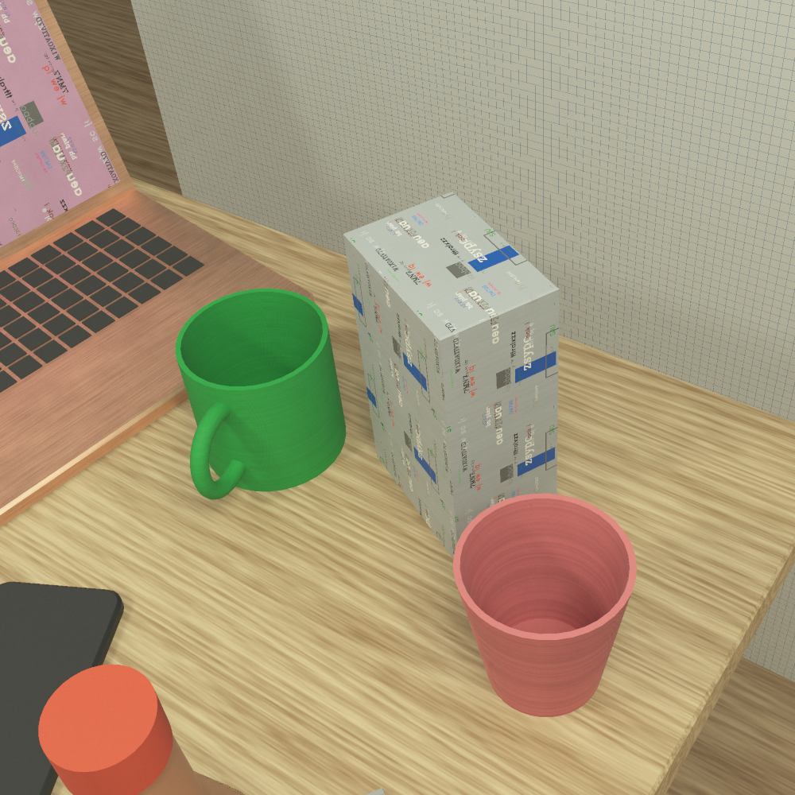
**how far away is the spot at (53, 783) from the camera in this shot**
0.519 m.

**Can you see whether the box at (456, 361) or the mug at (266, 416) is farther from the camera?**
The mug.

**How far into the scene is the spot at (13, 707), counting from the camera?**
0.545 m.

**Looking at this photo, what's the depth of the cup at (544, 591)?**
0.547 m.

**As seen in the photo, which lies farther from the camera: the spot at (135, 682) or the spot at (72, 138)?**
The spot at (72, 138).

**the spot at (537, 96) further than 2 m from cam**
No.

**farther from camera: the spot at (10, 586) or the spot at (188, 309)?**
The spot at (188, 309).

